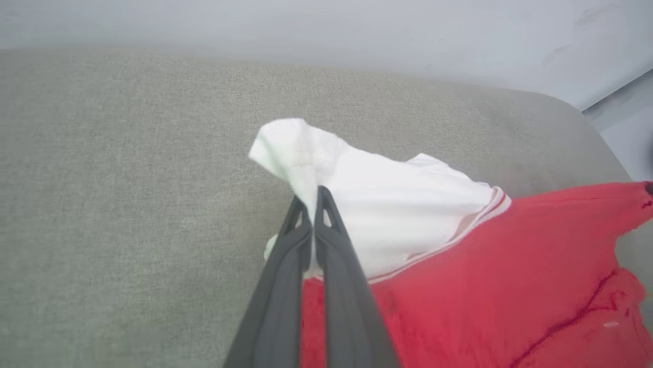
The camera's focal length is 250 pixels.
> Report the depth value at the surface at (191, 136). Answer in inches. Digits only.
9.6
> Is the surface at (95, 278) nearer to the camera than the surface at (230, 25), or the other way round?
surface at (95, 278)
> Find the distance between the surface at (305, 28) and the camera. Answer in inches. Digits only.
18.0
